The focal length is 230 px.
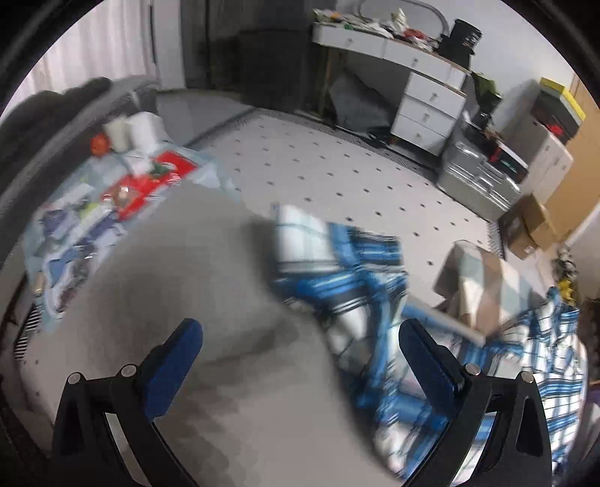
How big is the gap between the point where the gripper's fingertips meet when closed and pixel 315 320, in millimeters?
44

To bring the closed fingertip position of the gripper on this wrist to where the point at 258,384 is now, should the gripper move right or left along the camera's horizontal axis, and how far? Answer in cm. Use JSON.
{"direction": "left", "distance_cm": 2.9}

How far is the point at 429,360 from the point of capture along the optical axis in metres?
0.075

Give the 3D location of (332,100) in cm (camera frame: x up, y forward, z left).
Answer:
(99.4, 122.7, -20.1)

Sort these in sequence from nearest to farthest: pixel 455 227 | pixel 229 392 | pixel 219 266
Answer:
pixel 229 392
pixel 219 266
pixel 455 227

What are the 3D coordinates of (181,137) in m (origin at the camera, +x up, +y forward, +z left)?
(0.781, 1.233, 0.786)

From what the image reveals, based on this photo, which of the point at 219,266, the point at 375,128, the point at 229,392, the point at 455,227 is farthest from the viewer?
the point at 375,128

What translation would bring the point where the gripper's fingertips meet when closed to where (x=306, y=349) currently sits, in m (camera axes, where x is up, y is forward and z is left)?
(-0.033, 0.027, -0.004)

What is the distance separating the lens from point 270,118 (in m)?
1.433

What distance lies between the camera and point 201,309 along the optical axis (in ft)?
0.551

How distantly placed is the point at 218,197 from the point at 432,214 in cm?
102.8

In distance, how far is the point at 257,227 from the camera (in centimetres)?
21.8

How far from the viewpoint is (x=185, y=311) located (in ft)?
0.542

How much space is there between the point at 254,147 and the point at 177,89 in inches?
57.06

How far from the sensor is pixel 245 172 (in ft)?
3.388

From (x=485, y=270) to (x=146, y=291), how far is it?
0.428 meters

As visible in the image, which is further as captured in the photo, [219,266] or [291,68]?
[291,68]

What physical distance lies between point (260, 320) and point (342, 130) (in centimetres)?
148.8

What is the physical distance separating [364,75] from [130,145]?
1376 mm

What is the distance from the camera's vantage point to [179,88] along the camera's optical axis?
60.71 inches

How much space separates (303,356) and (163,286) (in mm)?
132

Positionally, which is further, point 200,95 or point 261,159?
point 200,95

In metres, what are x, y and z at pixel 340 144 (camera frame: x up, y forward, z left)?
(0.662, 1.245, -0.238)

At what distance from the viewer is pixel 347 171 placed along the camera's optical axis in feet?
3.566

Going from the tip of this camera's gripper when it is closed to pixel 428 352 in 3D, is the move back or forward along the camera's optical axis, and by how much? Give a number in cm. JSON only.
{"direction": "back", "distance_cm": 5.4}

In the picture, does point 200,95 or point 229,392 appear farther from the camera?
point 200,95

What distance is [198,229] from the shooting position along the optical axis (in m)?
0.213
